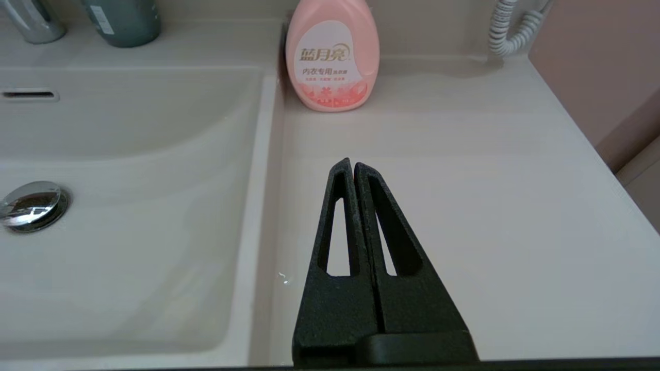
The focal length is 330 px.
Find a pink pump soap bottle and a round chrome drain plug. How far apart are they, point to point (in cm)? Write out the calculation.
Pink pump soap bottle: pixel (333, 47), depth ≈ 35.3 cm
Round chrome drain plug: pixel (33, 206), depth ≈ 39.4 cm
Gap across the image ≈ 40.0 cm
Depth gap = 39.4 - 35.3 = 4.1 cm
Total distance = √(gap across the image² + depth gap²) = √(40.0² + 4.1²) = 40.2 cm
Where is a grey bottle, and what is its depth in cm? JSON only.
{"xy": [125, 18], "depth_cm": 38.4}
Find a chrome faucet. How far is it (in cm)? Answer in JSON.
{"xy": [35, 30], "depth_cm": 40.0}
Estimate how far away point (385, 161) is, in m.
0.37
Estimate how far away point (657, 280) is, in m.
0.29
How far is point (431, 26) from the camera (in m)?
0.47
